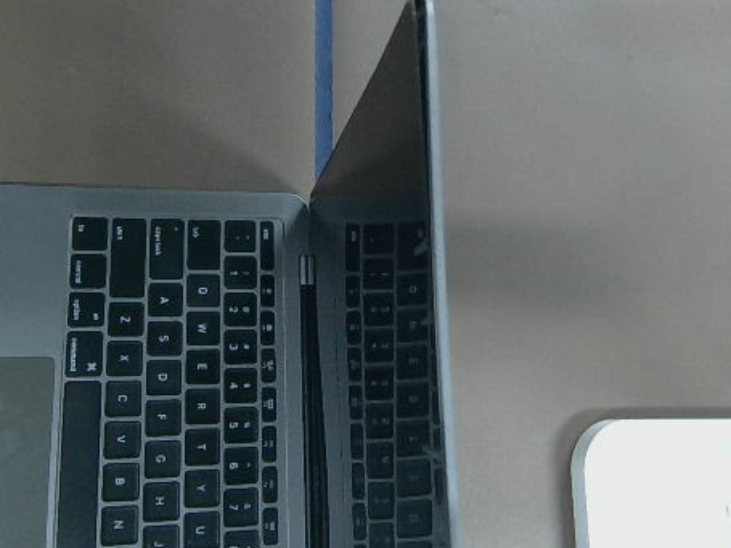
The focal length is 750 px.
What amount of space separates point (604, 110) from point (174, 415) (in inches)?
12.40

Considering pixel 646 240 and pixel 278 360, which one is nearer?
pixel 278 360

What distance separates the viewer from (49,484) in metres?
0.348

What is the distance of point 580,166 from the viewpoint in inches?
17.99

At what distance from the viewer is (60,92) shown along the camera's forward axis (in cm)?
38.5

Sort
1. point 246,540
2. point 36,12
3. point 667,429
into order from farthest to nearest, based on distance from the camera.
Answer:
point 667,429
point 36,12
point 246,540

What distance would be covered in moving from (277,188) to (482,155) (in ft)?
0.411

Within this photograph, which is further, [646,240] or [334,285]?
[646,240]

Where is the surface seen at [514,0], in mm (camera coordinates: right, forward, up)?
(94, 468, 172)

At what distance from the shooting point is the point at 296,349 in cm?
38.9

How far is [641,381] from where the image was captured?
440 millimetres

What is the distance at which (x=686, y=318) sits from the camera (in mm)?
455

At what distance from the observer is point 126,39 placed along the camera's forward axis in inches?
15.71

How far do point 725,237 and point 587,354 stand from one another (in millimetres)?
125

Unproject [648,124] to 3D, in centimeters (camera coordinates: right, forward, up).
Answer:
(17.8, 47.5, 9.4)

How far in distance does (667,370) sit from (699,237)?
0.287 feet

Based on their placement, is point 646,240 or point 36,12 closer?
point 36,12

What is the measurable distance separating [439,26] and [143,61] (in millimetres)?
177

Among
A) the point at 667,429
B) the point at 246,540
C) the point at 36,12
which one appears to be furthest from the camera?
the point at 667,429

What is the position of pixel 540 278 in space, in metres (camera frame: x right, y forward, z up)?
(0.101, 0.436, -0.003)

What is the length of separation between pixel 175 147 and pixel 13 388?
0.145 metres

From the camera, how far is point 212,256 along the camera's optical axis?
15.23 inches

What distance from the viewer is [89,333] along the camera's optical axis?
1.194 ft
